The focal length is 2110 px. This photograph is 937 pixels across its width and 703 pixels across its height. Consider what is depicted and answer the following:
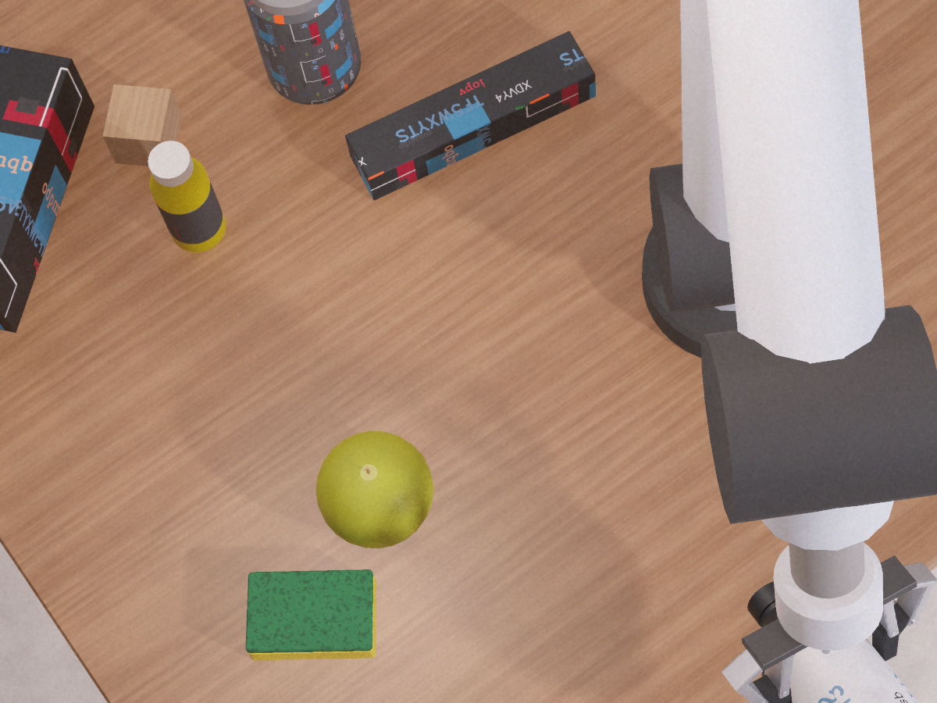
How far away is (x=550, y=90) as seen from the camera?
1.581 m

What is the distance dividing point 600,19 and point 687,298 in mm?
302

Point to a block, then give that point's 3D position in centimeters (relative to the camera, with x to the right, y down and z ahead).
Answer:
[140, 123], at (-24.7, -17.2, 158.5)

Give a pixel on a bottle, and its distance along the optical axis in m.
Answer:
[185, 198], 1.514 m

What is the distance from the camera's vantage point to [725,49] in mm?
1077

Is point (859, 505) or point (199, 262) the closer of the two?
point (859, 505)

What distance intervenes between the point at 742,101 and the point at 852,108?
56mm

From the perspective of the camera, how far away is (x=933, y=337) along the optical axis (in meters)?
1.525

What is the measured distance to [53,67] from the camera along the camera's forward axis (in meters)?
1.572

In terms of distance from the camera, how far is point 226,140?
1.625 meters

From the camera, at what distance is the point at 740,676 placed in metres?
1.253

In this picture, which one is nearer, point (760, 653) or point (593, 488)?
point (760, 653)

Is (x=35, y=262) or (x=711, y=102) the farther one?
(x=35, y=262)

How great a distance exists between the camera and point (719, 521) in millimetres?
1484

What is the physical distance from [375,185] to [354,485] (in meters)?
0.258

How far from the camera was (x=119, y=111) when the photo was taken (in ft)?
5.216

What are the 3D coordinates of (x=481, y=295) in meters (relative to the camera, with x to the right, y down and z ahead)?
(0.010, -0.041, 1.562)

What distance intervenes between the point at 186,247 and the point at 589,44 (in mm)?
349

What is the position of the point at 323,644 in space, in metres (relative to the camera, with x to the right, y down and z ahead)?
(-0.099, 0.201, 1.442)
